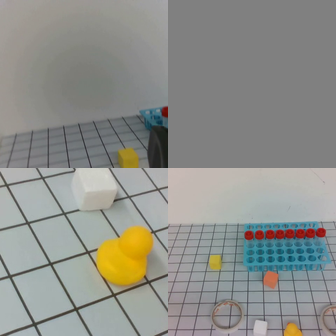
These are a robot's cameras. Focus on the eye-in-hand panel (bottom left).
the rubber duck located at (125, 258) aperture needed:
4.5 centimeters
